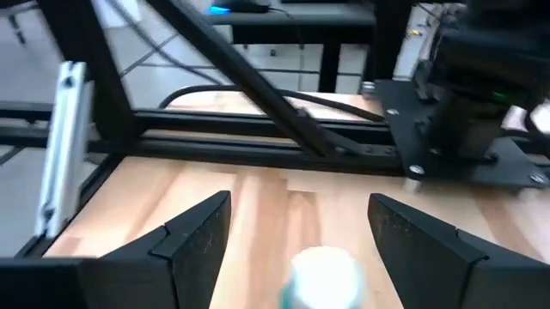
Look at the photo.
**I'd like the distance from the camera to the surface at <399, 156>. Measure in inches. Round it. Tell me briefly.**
Seen from the camera, the surface at <399, 156> lies at a depth of 11 in.

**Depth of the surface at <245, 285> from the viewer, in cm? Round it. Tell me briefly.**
Relative to the camera, the surface at <245, 285> sits at a depth of 20 cm.

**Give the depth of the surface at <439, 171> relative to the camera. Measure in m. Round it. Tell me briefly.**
The surface at <439, 171> is at a depth of 0.26 m.

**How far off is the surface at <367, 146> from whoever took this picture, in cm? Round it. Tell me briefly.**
In camera coordinates, the surface at <367, 146> has a depth of 29 cm.

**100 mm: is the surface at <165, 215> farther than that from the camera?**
yes

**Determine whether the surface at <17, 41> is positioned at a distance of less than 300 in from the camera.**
yes

